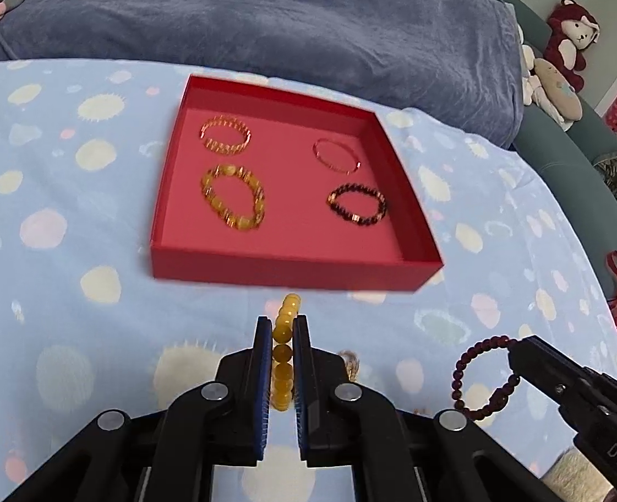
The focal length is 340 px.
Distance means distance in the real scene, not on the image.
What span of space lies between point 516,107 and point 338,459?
1.486m

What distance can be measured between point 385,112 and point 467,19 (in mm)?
1079

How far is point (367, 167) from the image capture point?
0.413 meters

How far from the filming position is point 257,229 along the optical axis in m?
0.302

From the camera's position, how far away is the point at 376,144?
0.406 metres

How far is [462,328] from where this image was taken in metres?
0.316

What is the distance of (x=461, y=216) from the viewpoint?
0.431 metres

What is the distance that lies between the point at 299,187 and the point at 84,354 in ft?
0.847

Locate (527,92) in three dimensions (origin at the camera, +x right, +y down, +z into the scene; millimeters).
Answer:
(1042, -720, 1218)

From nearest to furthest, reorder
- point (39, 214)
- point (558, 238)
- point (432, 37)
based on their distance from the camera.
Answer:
point (39, 214)
point (558, 238)
point (432, 37)

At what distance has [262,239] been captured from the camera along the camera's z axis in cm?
29.7

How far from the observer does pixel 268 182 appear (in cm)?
34.1

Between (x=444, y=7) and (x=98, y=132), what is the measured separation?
1.437 meters

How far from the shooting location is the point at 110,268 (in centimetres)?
23.1

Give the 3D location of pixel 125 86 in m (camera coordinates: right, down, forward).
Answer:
(-0.239, -0.218, 0.363)

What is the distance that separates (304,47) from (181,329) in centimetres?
83.5

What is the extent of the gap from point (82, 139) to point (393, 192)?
34.9cm

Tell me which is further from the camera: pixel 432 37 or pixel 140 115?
pixel 432 37

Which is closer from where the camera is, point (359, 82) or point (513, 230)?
point (513, 230)

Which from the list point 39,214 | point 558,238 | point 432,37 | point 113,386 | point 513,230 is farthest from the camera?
point 432,37

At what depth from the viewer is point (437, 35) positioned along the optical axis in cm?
106.9

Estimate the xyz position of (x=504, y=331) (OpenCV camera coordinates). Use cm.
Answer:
(22.7, 9.3, 33.6)
